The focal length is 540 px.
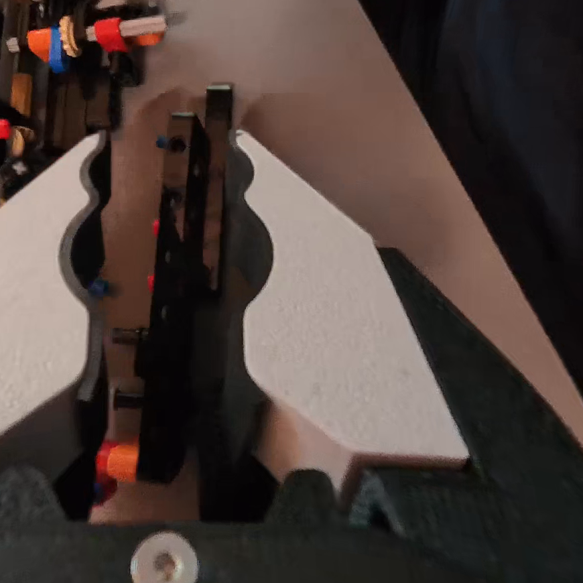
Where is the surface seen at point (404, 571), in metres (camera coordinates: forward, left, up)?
(0.058, -0.009, -0.024)

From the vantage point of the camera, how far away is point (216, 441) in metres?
0.169

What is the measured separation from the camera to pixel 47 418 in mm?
66

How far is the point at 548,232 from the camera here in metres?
0.165

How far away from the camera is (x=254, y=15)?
17.7 cm

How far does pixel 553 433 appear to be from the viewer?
0.077 m

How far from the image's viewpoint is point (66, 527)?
0.053 meters

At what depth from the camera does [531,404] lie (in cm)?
8.0

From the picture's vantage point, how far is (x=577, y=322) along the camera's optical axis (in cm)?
16.8

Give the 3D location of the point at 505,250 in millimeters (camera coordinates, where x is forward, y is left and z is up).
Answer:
(178, -59, 15)

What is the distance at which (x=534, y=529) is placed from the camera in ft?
0.224

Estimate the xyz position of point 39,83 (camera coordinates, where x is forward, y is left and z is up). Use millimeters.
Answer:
(163, 88, 72)
